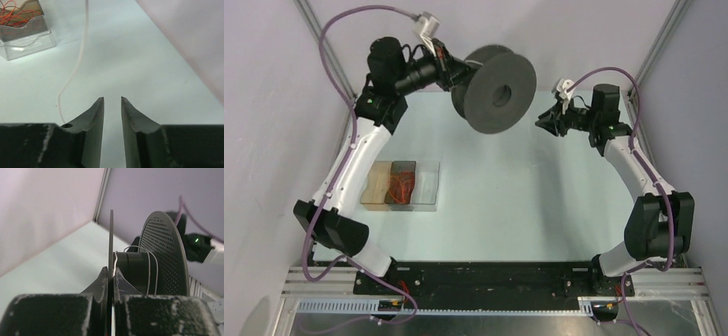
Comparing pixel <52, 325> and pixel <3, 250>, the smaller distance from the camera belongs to pixel <52, 325>.
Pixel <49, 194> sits 52.4 centimetres from the camera.
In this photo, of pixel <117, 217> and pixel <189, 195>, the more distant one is pixel <117, 217>.
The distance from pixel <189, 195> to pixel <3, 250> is 81.4 centimetres.
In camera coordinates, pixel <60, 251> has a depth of 69.6 centimetres.
